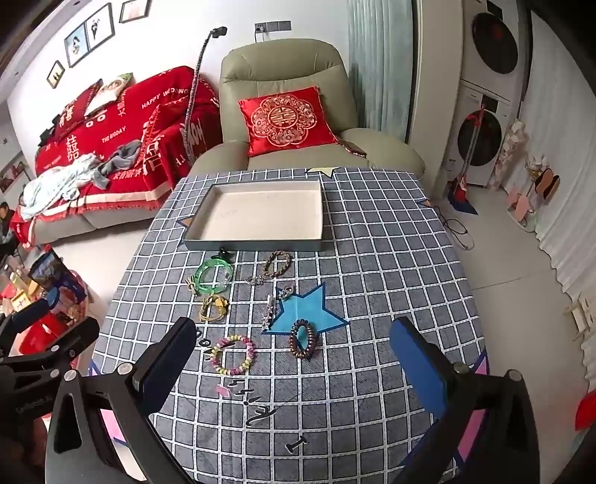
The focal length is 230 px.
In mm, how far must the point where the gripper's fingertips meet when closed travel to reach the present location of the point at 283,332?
236

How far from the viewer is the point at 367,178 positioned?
601 mm

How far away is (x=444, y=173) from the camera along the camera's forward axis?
126.9 centimetres

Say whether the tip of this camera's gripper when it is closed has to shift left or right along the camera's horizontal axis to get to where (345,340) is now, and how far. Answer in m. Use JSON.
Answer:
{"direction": "right", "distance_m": 0.082}

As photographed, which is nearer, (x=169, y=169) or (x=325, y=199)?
(x=325, y=199)

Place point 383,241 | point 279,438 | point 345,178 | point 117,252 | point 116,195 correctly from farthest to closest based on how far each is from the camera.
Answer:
1. point 117,252
2. point 116,195
3. point 345,178
4. point 383,241
5. point 279,438

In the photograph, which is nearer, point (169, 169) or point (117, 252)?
point (169, 169)

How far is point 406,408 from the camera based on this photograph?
0.808ft

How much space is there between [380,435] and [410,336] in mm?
270

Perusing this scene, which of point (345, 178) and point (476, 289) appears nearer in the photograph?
point (345, 178)

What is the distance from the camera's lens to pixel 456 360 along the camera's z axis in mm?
276

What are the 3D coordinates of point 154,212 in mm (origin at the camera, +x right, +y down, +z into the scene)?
(-842, -256, 1205)

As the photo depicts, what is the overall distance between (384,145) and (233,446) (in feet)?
3.59

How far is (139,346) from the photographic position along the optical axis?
336 mm

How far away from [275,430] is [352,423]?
0.352 feet

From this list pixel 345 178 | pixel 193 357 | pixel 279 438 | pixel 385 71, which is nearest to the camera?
pixel 279 438

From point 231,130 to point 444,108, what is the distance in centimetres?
119.2

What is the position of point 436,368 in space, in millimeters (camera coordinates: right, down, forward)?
(53, 42, 64)

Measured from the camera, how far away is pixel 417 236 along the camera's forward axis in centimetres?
45.0

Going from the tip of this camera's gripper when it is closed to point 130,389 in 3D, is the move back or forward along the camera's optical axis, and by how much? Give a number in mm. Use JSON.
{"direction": "back", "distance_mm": 74}

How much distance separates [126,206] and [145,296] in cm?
102.7

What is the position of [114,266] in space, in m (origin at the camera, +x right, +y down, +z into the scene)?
(-1.185, 0.078, 1.196)

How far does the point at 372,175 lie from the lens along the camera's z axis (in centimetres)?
61.2

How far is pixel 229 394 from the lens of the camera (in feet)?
0.93

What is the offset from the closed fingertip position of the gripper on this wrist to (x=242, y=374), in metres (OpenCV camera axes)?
(-0.076, 0.144, 0.176)

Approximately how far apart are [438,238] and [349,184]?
0.27 meters

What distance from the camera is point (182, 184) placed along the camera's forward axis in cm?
67.4
